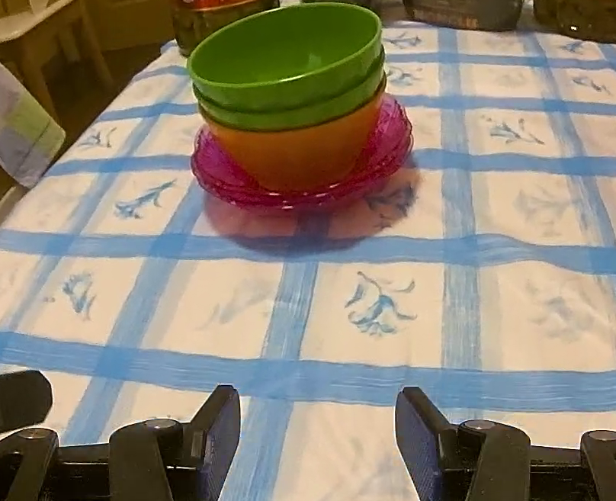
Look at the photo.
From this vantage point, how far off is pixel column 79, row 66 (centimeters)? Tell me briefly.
Pixel column 79, row 66 has a depth from the camera of 218.8 cm.
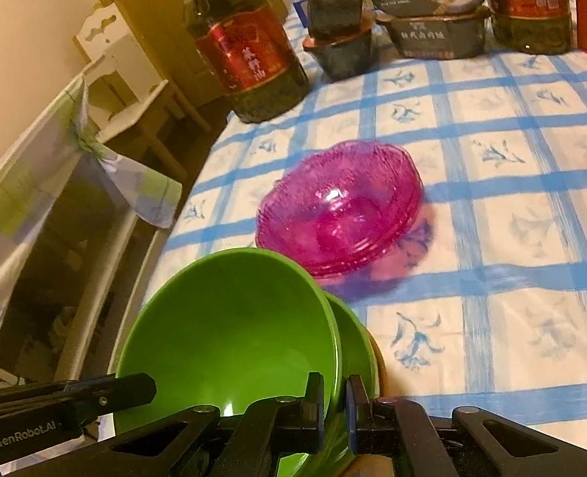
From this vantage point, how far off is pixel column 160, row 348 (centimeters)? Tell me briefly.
Pixel column 160, row 348 has a depth from the camera of 20.4 cm.
